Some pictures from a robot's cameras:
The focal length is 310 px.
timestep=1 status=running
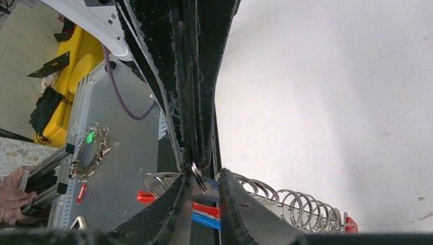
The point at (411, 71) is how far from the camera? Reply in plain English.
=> The point at (411, 71) appears at a camera distance of 35.4 centimetres.
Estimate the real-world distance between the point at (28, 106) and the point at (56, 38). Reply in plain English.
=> The estimated distance from the point at (56, 38) to the point at (28, 106) is 82.0 centimetres.
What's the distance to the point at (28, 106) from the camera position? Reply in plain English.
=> Looking through the camera, the point at (28, 106) is about 261.1 centimetres away.
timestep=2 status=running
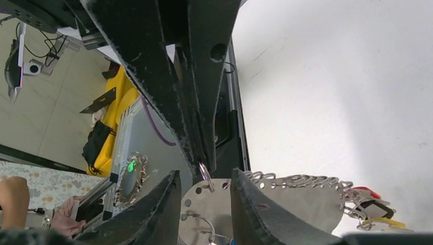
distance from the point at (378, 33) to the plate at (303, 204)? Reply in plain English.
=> The distance from the point at (378, 33) to the plate at (303, 204) is 30.5 centimetres.
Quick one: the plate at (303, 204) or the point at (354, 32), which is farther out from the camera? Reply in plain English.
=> Measured from the camera, the farther of the point at (354, 32) and the plate at (303, 204) is the point at (354, 32).
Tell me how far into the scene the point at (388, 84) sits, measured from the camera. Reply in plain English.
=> From the lens, the point at (388, 84) is about 37.5 centimetres away.
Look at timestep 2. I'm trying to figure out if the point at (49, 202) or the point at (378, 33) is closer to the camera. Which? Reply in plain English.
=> Between the point at (378, 33) and the point at (49, 202), the nearer to the camera turns out to be the point at (378, 33).
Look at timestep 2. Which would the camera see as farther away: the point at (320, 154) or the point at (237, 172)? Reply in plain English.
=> Comparing the point at (237, 172) and the point at (320, 154), the more distant object is the point at (320, 154).
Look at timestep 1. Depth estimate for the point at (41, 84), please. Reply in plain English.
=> The camera's distance to the point at (41, 84) comes out to 270.7 centimetres.
